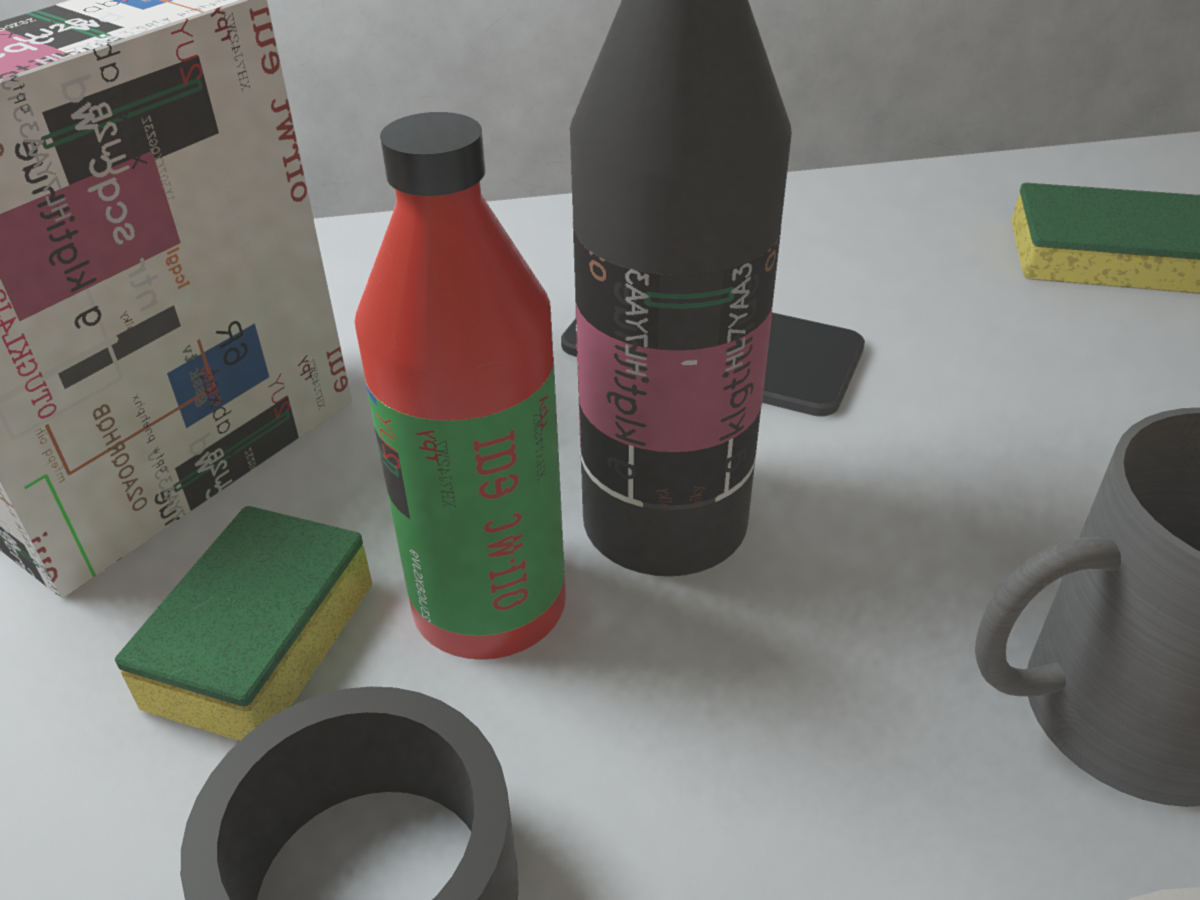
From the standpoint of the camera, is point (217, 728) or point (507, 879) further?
point (217, 728)

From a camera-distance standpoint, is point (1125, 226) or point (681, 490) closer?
point (681, 490)

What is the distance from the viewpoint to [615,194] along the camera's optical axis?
0.341 meters

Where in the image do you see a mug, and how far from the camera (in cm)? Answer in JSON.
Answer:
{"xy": [1119, 622], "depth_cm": 33.6}

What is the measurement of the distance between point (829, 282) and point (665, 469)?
0.888ft

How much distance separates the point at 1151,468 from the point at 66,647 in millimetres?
423

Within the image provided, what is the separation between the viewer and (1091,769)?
372 millimetres

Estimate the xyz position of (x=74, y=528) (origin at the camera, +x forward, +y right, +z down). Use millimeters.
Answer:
(435, -220, 33)

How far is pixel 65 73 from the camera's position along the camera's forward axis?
0.361 meters

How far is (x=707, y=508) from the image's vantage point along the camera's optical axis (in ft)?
1.402

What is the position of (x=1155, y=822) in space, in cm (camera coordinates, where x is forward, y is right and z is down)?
(36.0, 19.2, 12.9)

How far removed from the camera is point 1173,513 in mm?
383

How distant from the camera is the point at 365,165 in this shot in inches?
38.58

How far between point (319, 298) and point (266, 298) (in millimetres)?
32

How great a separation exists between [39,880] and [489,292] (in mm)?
249

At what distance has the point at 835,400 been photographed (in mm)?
529

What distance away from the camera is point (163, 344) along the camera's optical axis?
1.431 ft
